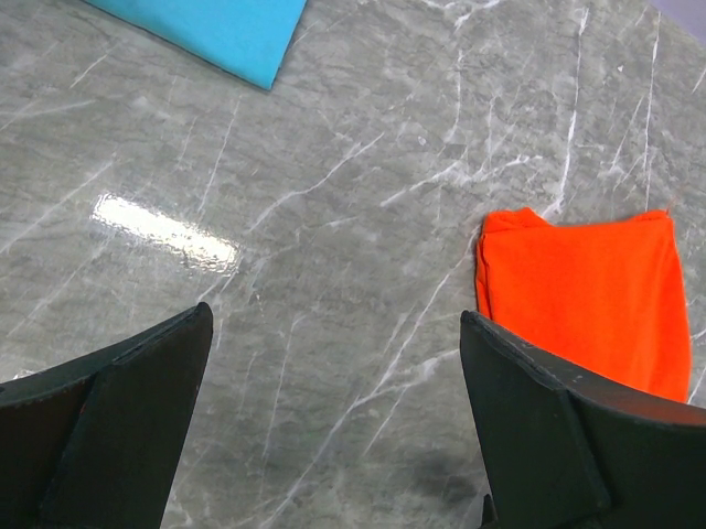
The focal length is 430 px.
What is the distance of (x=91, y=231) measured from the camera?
264 millimetres

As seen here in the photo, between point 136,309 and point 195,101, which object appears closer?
point 136,309

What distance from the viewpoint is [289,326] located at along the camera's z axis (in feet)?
0.987

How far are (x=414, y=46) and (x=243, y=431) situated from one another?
12.67 inches

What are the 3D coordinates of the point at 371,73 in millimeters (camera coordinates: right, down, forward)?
(15, -152, 336)

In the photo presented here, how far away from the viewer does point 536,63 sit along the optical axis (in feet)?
1.295

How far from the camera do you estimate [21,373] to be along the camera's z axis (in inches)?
9.72

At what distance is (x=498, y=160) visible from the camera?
0.372 m

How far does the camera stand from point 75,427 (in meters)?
0.077

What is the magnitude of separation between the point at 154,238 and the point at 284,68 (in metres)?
0.152

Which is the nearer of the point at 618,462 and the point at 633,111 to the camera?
the point at 618,462

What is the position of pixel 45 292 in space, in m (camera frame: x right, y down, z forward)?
(-0.181, 0.015, 0.253)

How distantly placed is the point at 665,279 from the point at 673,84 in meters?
0.226

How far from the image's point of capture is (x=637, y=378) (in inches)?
14.44

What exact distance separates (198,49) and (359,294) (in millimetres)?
198

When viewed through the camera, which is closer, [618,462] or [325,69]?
[618,462]

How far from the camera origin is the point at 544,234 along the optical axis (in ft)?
1.175

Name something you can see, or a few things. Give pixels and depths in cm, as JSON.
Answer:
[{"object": "orange shirt", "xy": [585, 298], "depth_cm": 35.9}]
